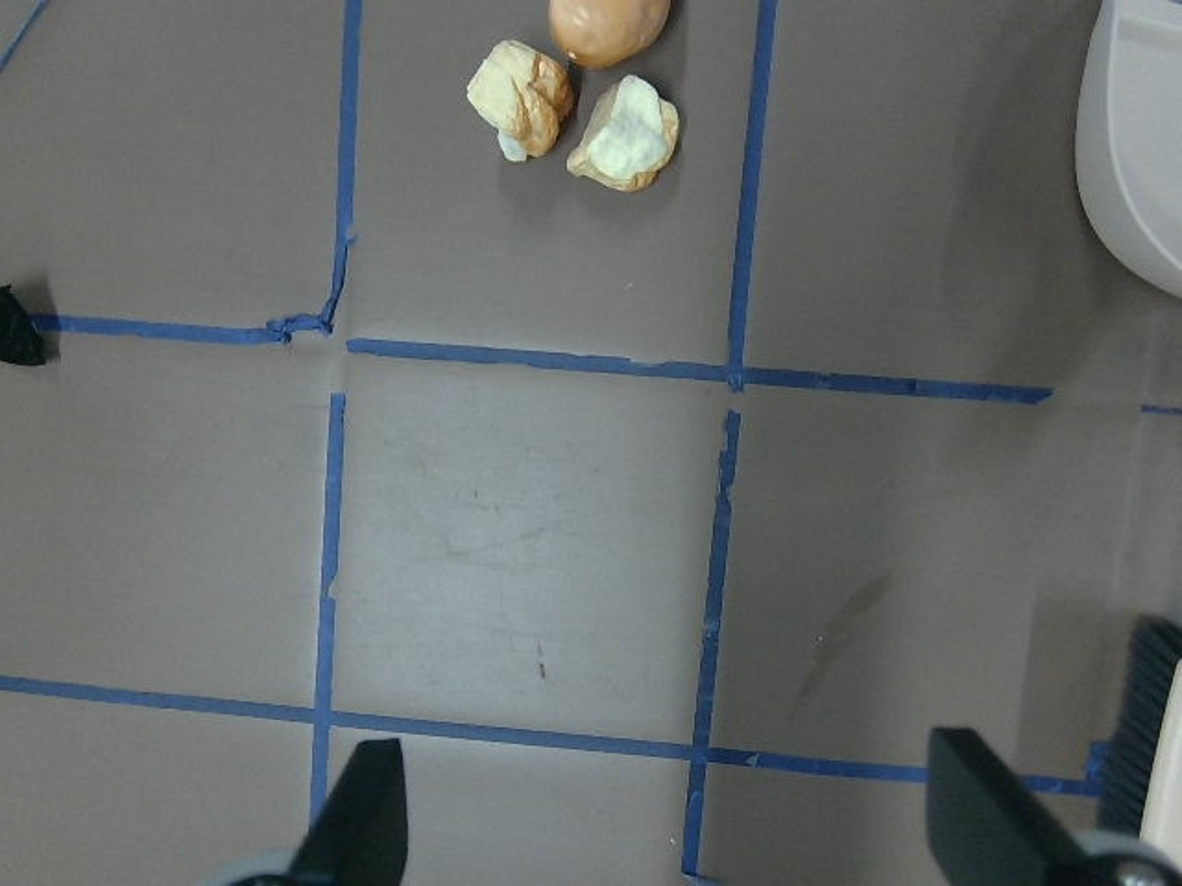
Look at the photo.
Operator: 7 cm: is the lumps wider than that? (Y/N)
Robot: N
Operator: What's the range from the camera to the lumps? No need to be exact. Tell me briefly.
Robot: Estimated at 46 cm.
